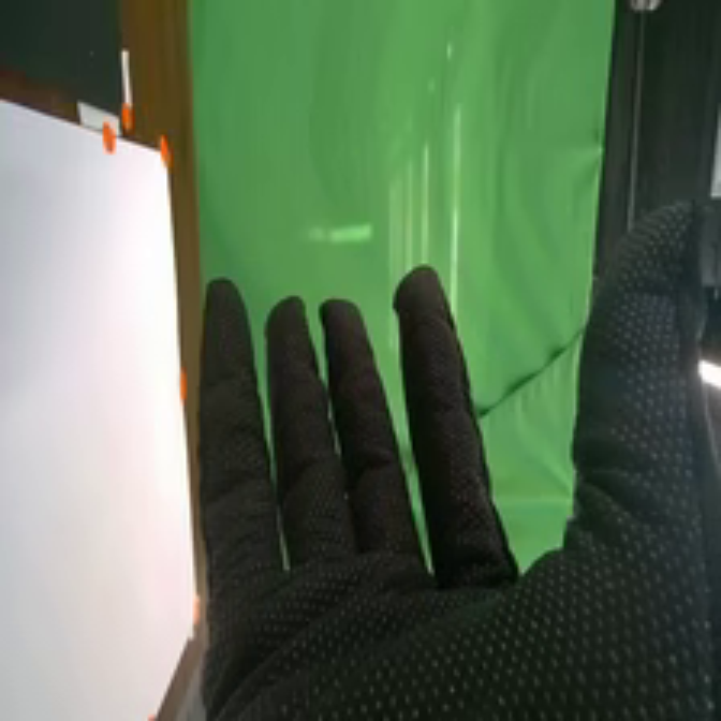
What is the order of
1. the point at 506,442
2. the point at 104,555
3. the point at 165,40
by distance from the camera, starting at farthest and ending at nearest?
the point at 506,442
the point at 165,40
the point at 104,555

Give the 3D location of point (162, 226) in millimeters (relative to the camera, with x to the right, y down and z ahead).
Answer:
(-203, -74, 364)

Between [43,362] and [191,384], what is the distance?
199 mm

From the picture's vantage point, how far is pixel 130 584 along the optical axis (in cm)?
30.8

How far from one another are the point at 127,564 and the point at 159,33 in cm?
29.1

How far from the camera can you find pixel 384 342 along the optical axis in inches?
46.58

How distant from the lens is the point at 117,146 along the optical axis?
0.297 m

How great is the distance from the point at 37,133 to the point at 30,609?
0.163 m

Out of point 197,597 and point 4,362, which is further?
point 197,597

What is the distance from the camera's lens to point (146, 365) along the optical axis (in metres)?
0.335

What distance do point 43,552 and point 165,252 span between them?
0.640 ft

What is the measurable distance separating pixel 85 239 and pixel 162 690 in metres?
0.247

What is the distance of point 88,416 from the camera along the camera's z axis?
262 mm

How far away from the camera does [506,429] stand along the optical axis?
152.4cm

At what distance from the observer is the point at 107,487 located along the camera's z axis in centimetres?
28.1

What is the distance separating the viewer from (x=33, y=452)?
0.719 feet

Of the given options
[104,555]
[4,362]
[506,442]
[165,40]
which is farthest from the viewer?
[506,442]

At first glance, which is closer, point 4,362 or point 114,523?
point 4,362

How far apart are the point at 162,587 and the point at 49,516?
0.146 metres

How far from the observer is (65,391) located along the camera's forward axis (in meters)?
0.243

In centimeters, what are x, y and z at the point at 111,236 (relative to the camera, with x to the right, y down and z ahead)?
(-20.2, -5.5, 28.8)

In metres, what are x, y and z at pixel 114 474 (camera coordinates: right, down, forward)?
(-0.200, 0.053, 0.289)

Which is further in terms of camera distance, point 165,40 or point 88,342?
point 165,40
